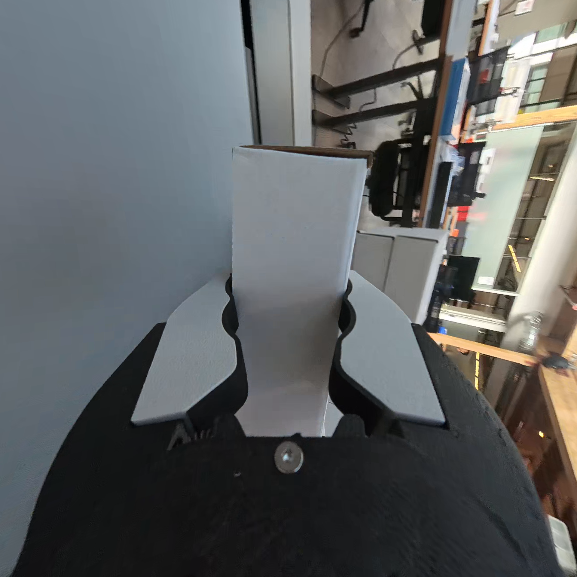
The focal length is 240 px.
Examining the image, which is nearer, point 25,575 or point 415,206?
point 25,575

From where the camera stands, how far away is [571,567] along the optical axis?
2.75m

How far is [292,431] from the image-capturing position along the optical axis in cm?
13.8

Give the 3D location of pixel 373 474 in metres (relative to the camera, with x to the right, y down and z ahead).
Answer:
(0.017, 0.036, 0.047)

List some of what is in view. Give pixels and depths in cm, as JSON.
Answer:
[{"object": "white box", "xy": [296, 224], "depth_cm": 10.0}, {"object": "distant signs", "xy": [524, 7], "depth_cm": 488.6}]

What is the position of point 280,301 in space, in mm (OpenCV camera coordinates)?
(-4, 6, 112)

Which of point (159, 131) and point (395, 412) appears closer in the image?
point (395, 412)

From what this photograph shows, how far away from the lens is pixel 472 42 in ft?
10.49

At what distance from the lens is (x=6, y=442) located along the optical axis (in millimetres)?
215

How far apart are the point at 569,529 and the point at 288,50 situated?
6389 millimetres

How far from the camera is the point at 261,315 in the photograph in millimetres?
115

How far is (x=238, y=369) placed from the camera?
0.07 meters

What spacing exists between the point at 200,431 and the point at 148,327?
27.8 cm

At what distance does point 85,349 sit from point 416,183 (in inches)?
66.29

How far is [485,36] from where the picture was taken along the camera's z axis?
2.57m

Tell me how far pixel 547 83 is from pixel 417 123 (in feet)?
21.56

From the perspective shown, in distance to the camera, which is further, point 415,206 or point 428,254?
point 415,206

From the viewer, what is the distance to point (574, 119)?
397.2cm
